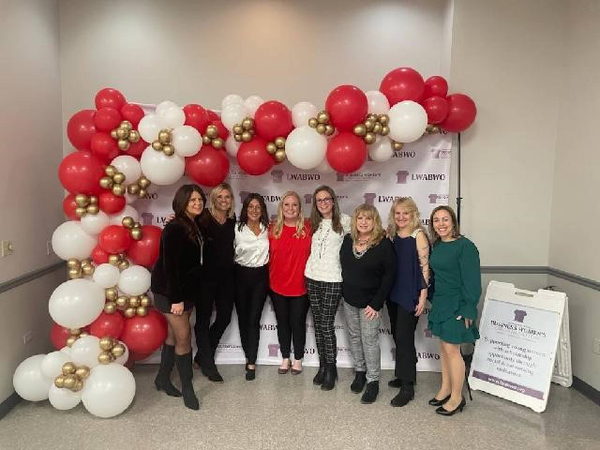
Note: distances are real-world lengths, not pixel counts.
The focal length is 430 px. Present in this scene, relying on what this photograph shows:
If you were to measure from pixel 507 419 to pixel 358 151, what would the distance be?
1.86m

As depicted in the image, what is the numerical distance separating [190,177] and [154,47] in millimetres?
1251

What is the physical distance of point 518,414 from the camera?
2.62 meters

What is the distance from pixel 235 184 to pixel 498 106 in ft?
6.75

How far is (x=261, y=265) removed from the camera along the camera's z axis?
2.99 meters

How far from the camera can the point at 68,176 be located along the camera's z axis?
262cm

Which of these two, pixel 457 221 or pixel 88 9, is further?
pixel 88 9

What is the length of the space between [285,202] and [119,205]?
1.07 metres

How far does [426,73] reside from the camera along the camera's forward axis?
3445 mm

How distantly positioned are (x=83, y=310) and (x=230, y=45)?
88.7 inches

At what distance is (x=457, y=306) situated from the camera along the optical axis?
254 cm

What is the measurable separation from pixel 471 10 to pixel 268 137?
1.84 metres

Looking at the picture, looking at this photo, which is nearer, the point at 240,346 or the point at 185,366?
the point at 185,366

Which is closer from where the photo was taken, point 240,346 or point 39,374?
point 39,374

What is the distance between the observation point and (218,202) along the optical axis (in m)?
2.91

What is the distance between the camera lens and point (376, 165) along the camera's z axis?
3.23 m

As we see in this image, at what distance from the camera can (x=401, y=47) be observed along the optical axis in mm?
3439

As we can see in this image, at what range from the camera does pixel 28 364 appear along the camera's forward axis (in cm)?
261

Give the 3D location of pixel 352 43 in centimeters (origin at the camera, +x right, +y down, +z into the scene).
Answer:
(42, -146, 344)

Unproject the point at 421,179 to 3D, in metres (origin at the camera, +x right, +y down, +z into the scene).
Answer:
(0.91, -0.34, 3.20)

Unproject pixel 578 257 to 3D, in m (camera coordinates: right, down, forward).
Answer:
(1.93, 0.22, 2.97)
